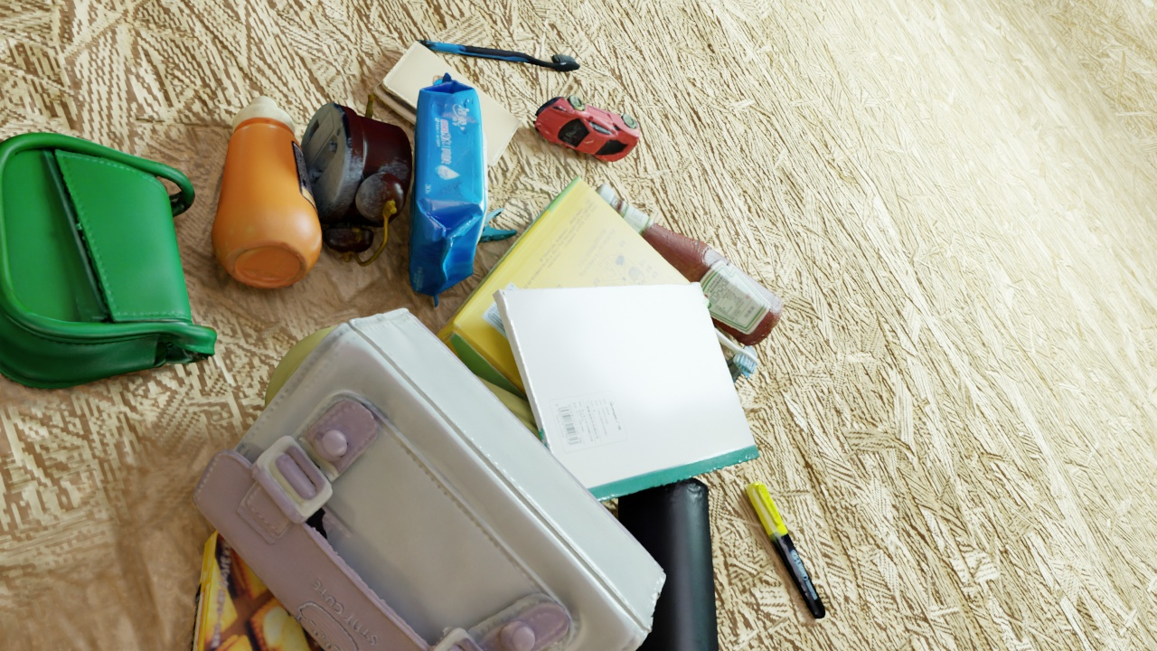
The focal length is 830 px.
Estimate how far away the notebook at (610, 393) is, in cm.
59.0
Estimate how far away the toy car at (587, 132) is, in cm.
77.8
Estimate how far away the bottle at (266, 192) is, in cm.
55.6
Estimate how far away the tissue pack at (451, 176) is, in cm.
61.2
